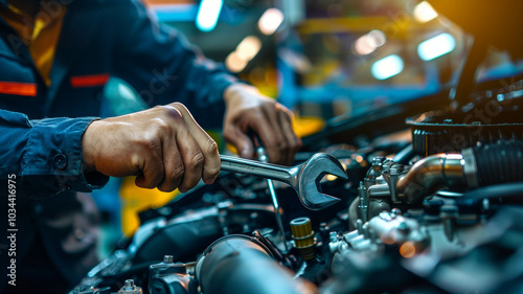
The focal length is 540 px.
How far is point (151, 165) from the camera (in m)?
0.85
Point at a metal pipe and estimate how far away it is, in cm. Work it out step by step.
Position in the image: (431, 177)
Opposite edges: (396, 193), (473, 158)
Apparent size = sqrt((473 - 396)**2 + (193 - 158)**2) = 85 px
True size ~ 11.4 cm
Depth = focal length * true size / apparent size = 540 * 11.4 / 85 = 72.4 cm
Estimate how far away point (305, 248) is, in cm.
85.0
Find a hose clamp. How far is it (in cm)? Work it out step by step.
Position in the image: (470, 167)
Opposite edges: (467, 149), (473, 187)
Apparent size = sqrt((473 - 467)**2 + (187 - 149)**2) = 38 px
True size ~ 5.0 cm
Depth = focal length * true size / apparent size = 540 * 5.0 / 38 = 71.1 cm
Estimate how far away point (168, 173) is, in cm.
86.7
